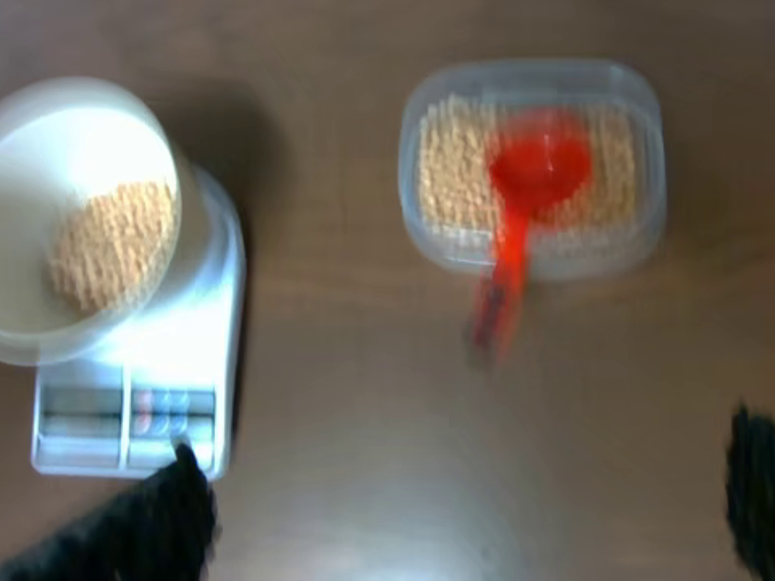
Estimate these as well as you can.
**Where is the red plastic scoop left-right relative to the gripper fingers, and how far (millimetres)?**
The lateral move that lines the hand up with the red plastic scoop is 59 millimetres to the right.

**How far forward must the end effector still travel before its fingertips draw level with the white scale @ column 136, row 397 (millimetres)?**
The approach depth from the fingertips to the white scale is about 234 millimetres.

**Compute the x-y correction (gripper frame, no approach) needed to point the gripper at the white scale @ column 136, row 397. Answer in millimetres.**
To center the white scale @ column 136, row 397 on the tool axis, the gripper moves 226 millimetres to the left and 156 millimetres down.

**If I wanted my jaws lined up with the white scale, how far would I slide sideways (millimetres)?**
For the fingers to line up with the white scale, the hand should shift 226 millimetres to the left.

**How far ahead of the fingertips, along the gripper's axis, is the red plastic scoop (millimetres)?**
Moving straight along its axis, the tool tip reaches the level of the red plastic scoop after 273 millimetres.

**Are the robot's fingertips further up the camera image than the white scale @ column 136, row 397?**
No.

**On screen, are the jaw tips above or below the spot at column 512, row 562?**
In the picture, the jaw tips are above the spot at column 512, row 562.

